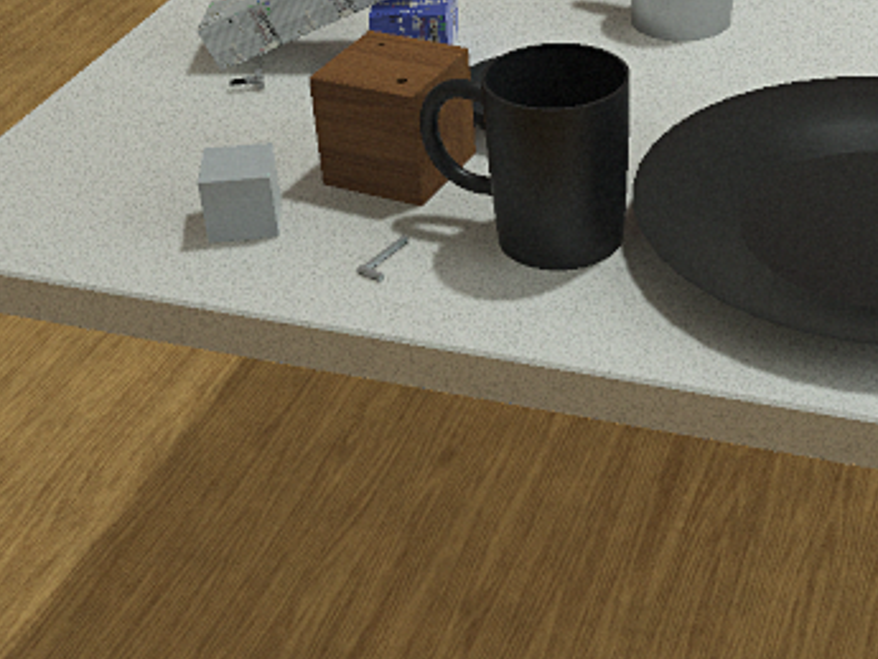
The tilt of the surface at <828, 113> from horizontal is 21°.
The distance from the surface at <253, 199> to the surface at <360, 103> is 7.7 cm.
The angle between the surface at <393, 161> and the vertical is 0°.
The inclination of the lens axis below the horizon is 36°.
